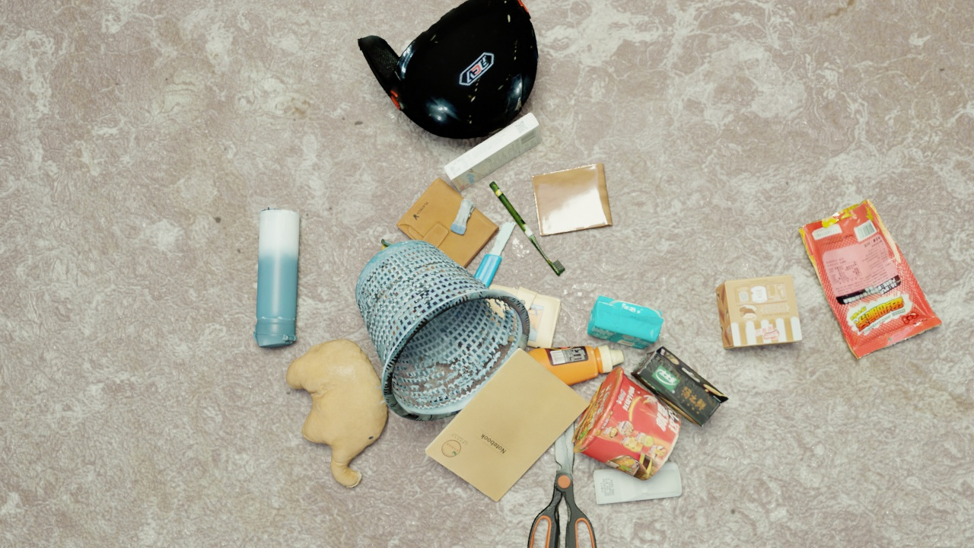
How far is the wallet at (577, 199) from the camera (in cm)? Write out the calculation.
Edges: (536, 205), (607, 194)
Real size parallel to the image plane ≈ 11.4 cm
Size in pixels = √((607 - 536)² + (205 - 194)²) = 72 px
Focal length ≈ 700 px
Distance = focal length · real size / size in pixels = 700 · 11.4 / 72 = 110.8 cm
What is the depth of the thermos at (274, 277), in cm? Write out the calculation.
Edges: (280, 209), (274, 347)
Real size parallel to the image plane ≈ 22.1 cm
Size in pixels = √((280 - 274)² + (347 - 209)²) = 138 px
Distance = focal length · real size / size in pixels = 700 · 22.1 / 138 = 112.1 cm
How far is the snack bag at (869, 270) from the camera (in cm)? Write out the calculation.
Edges: (837, 212), (898, 342)
Real size parallel to the image plane ≈ 20.7 cm
Size in pixels = √((898 - 837)² + (342 - 212)²) = 144 px
Distance = focal length · real size / size in pixels = 700 · 20.7 / 144 = 100.6 cm
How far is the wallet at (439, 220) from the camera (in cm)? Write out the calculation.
Edges: (417, 199), (478, 253)
Real size parallel to the image plane ≈ 12.9 cm
Size in pixels = √((478 - 417)² + (253 - 199)²) = 81 px
Distance = focal length · real size / size in pixels = 700 · 12.9 / 81 = 111.5 cm
